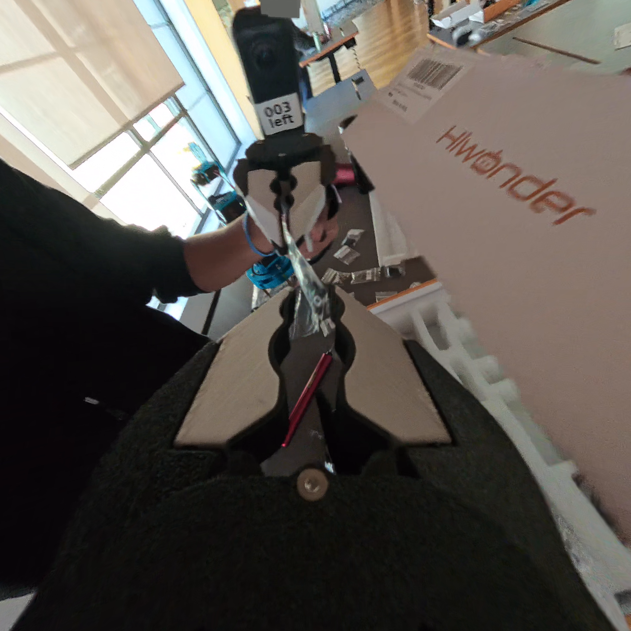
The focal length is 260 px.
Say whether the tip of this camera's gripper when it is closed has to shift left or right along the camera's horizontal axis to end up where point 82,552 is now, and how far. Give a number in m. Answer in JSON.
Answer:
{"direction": "left", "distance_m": 0.040}

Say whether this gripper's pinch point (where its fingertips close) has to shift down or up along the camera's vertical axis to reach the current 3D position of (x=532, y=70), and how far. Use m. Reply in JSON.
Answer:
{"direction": "up", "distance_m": 0.105}

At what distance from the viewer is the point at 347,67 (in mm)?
4159

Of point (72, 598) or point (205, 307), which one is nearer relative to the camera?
point (72, 598)

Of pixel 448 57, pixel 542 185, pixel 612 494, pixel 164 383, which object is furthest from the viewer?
pixel 164 383

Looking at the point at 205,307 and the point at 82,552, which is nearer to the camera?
the point at 82,552

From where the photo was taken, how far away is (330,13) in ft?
15.376

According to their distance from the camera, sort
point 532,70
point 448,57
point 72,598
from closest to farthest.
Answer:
point 72,598 → point 532,70 → point 448,57

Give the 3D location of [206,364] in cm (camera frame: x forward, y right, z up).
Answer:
(8.5, -3.5, -1.6)

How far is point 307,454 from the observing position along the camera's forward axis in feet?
1.306

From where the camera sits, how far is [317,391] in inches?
17.63

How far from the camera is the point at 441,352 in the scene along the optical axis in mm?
340

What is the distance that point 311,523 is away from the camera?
4.6 centimetres

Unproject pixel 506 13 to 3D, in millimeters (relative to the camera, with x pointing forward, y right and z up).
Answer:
(2183, 1578, 2489)

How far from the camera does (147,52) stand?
2.700 meters

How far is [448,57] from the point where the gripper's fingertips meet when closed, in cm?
18.2

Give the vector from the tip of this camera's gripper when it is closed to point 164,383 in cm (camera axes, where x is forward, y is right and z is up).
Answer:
(27.4, -24.2, -12.4)

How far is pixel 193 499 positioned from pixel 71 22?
3511 mm

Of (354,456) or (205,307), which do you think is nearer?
(354,456)

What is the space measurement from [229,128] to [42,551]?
5.639m

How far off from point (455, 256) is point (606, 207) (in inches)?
1.74

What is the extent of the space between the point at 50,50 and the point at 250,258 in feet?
9.328

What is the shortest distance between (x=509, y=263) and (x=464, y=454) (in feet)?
0.228

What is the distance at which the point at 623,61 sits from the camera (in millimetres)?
1145

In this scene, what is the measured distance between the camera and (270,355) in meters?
0.088

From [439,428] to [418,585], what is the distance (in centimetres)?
3.3

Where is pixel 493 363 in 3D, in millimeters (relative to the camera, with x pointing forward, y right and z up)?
(309, 208, -56)
